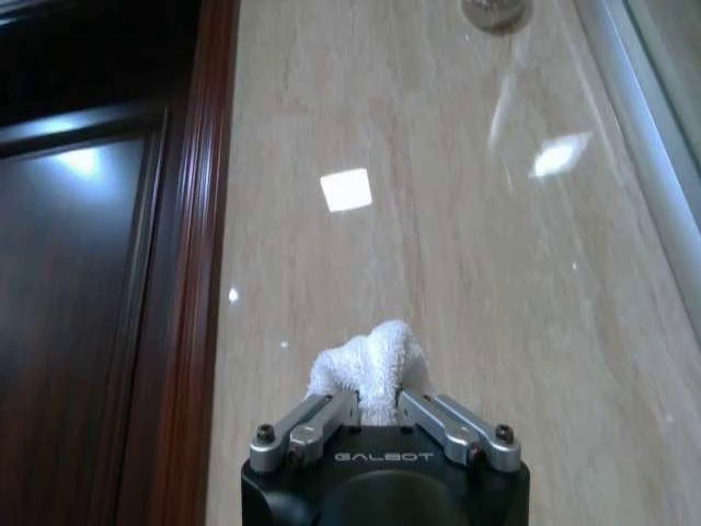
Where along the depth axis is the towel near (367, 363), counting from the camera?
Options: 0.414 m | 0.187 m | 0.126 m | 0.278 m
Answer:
0.187 m
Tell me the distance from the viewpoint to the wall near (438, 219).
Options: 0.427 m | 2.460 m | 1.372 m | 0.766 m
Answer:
0.427 m
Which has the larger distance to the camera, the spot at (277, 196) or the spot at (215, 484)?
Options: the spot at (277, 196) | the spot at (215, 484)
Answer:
the spot at (277, 196)
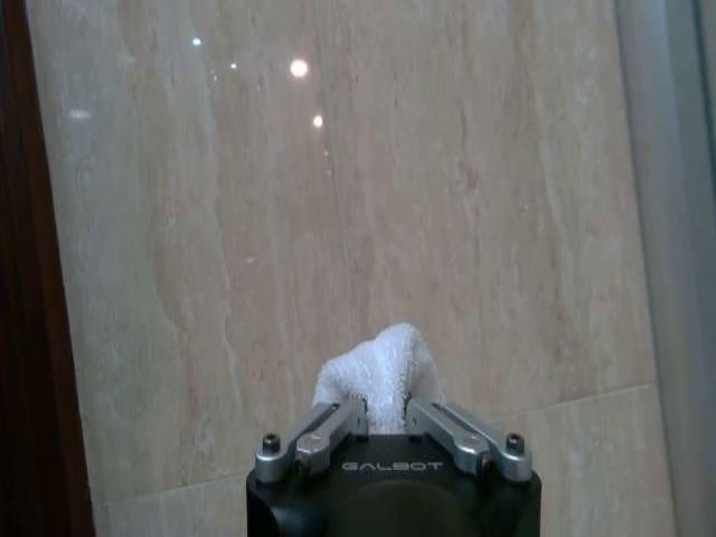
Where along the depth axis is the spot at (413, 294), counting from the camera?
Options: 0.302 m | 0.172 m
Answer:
0.302 m
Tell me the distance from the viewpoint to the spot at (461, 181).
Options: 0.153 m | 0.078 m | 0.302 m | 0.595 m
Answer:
0.302 m
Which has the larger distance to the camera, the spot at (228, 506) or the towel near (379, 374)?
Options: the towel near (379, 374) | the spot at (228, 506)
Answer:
the spot at (228, 506)
